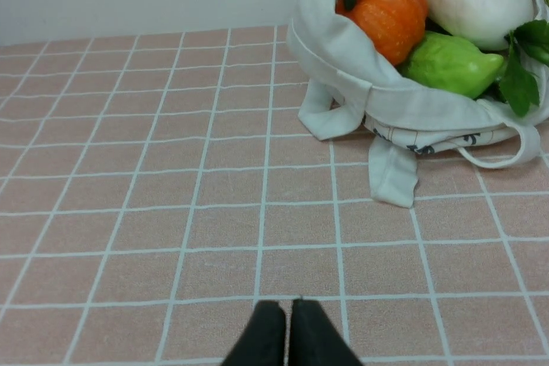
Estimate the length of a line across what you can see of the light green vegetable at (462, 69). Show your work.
Real size ≈ 6.3 cm
Opposite edges: (414, 48), (492, 83)
Size in the image = √((492 - 414)² + (83 - 48)²) = 85 px
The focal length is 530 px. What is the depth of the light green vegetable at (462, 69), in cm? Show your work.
Distance from the camera = focal length · real size / size in the image = 530 · 6.3 / 85 = 39.3 cm
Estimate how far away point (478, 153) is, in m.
0.364
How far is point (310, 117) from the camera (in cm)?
40.8
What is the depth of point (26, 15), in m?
0.545
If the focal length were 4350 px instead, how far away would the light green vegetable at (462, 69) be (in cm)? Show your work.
Distance from the camera = focal length · real size / size in the image = 4350 · 6.3 / 85 = 322.4 cm
